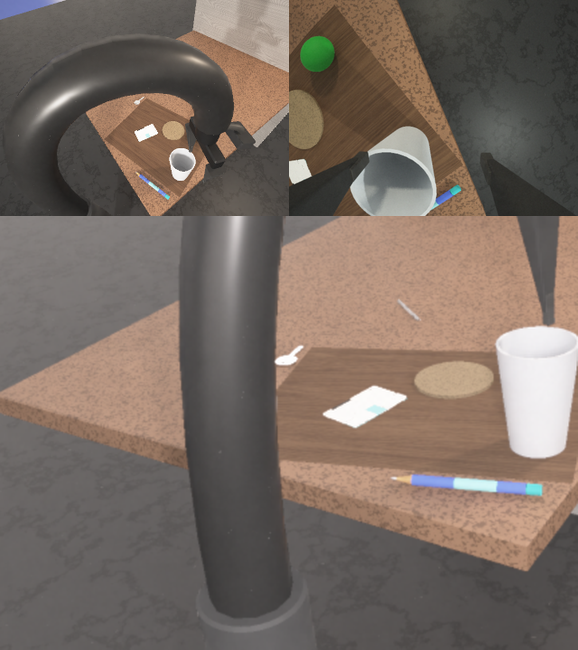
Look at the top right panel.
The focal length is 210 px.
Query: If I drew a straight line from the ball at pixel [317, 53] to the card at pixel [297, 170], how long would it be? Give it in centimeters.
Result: 20.3 cm
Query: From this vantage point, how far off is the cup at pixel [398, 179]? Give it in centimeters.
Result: 23.3 cm
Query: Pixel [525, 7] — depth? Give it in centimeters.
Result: 82.0 cm
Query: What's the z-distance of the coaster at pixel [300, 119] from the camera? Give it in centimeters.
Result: 26.6 cm
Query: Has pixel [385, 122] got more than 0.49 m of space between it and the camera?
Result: no
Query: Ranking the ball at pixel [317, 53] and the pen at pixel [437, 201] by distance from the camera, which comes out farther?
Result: the pen
